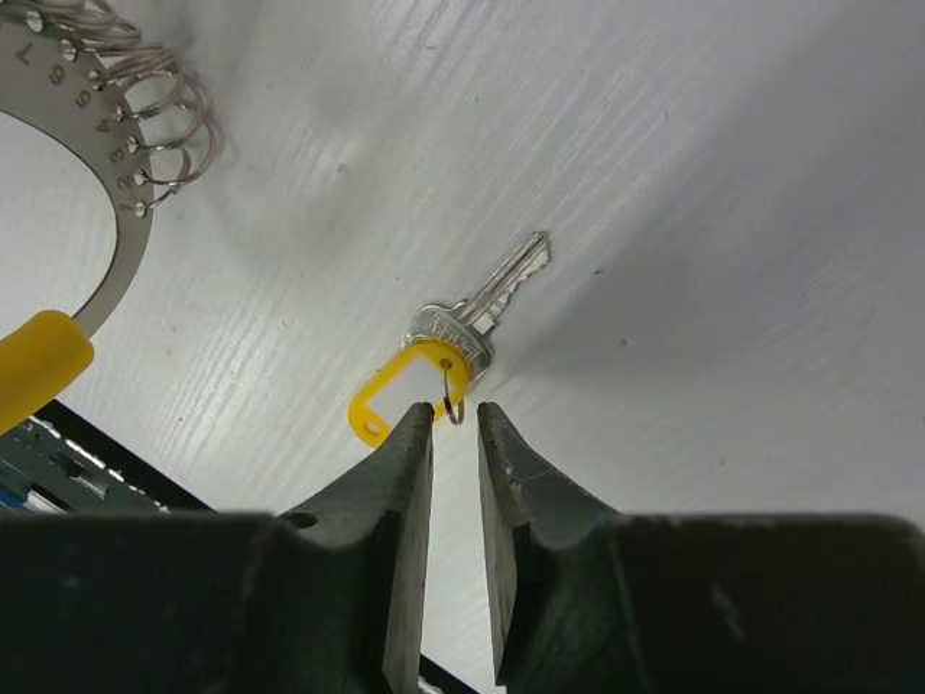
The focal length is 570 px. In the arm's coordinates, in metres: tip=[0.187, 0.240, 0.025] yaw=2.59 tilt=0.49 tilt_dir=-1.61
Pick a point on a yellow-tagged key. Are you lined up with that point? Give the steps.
Yellow-tagged key: pixel (460, 321)
Where the gripper would land: (467, 386)
Error right in the image ≈ -0.003 m
Error up in the image ≈ 0.018 m
Image right, in the arm's axes = (cos(yaw), sin(yaw)) = (cos(2.59), sin(2.59)) = (-0.852, 0.524)
Image up, in the arm's axes = (-sin(yaw), cos(yaw)) = (-0.524, -0.852)
Move = error right × image right + error up × image up = -0.003 × (-0.852, 0.524) + 0.018 × (-0.524, -0.852) = (-0.007, -0.017) m
Target = tip + move = (0.187, 0.240) + (-0.007, -0.017) = (0.180, 0.223) m
Length of the move = √((-0.007)² + (-0.017)²) = 0.018 m
Lined up (within 0.02 m)? 0.018 < 0.02, so yes
